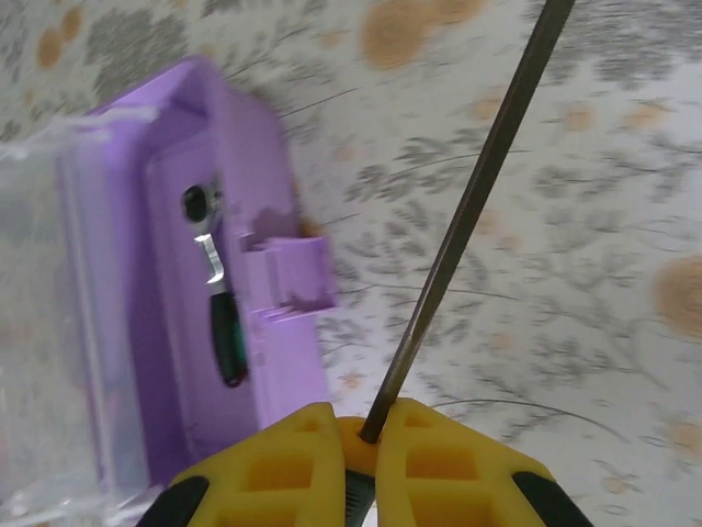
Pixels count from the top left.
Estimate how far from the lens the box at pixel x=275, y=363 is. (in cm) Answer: The box at pixel x=275, y=363 sits about 24.0 cm away.
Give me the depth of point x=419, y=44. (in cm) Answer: Its depth is about 25.4 cm.
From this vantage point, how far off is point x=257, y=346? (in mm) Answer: That's 229 mm.
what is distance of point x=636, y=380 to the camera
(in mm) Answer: Its depth is about 209 mm.
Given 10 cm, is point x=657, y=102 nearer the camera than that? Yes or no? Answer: no
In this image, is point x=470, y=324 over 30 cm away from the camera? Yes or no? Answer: no
